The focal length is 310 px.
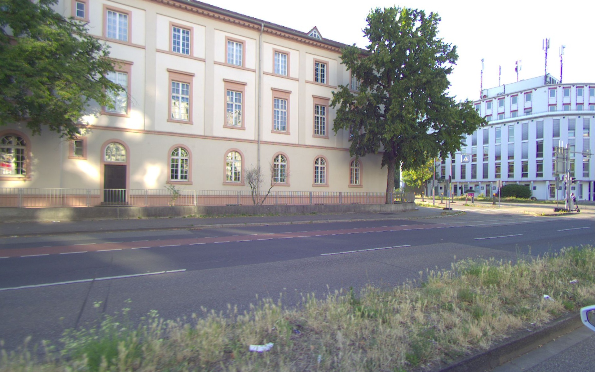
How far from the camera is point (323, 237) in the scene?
9828 mm

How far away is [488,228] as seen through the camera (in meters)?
12.6

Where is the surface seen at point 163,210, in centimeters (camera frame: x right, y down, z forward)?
(-684, 108, 1527)

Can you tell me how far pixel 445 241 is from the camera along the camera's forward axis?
8909 mm

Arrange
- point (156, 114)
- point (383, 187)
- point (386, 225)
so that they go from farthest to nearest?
point (383, 187) → point (156, 114) → point (386, 225)

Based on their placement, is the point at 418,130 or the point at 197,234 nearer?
the point at 197,234

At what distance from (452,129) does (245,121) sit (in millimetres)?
15161

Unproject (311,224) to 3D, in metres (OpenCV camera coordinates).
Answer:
(0.55, 1.60, 14.08)

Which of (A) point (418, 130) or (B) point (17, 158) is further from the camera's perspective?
(A) point (418, 130)

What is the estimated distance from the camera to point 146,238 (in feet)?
31.0

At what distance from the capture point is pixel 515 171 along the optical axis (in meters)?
61.7

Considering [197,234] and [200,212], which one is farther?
[200,212]

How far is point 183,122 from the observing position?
19701 millimetres

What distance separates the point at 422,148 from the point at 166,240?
17.8 m

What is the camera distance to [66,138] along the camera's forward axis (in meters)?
16.7

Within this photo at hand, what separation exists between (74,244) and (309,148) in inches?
702

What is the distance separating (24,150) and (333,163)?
763 inches

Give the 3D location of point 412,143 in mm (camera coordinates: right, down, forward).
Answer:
(7538, -2902, 20484)

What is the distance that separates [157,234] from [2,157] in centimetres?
1167

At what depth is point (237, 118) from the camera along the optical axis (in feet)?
71.4

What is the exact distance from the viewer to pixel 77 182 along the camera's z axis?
55.8 feet

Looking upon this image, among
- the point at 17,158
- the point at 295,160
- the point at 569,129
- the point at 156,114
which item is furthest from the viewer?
the point at 569,129

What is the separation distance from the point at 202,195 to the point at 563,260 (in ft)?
60.6
